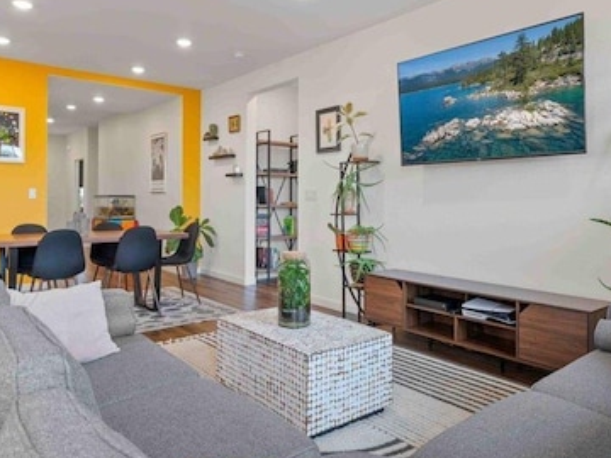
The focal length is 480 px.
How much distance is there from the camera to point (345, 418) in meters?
2.31

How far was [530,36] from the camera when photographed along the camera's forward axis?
306 centimetres

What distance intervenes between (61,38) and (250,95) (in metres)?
2.17

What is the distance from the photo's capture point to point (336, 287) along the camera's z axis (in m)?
4.80

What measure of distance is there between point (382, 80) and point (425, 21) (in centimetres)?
60

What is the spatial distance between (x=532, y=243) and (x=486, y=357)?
837mm

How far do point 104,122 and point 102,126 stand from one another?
19cm

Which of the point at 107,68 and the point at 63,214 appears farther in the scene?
the point at 63,214

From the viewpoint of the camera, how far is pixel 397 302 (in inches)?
143

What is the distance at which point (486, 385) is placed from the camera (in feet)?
9.35

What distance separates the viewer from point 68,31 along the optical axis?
4.38 meters

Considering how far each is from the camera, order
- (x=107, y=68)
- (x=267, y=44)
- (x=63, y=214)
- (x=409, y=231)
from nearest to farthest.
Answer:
(x=409, y=231) → (x=267, y=44) → (x=107, y=68) → (x=63, y=214)

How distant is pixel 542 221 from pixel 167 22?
346 centimetres

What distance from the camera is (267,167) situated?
6.44 meters

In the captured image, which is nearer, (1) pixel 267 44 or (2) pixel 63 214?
(1) pixel 267 44

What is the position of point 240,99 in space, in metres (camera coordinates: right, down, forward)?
(-0.83, -1.67, 6.14)

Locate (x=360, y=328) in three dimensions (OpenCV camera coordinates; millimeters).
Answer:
(284, 504, 2505)

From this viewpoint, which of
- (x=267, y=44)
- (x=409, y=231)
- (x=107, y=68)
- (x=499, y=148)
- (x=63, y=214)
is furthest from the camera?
(x=63, y=214)

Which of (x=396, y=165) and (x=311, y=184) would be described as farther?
(x=311, y=184)

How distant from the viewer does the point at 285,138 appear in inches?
272

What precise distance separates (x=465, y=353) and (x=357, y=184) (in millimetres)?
1730

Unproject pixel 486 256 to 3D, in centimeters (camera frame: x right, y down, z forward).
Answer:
(132, 20, 353)

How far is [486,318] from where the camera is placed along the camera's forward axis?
312 centimetres
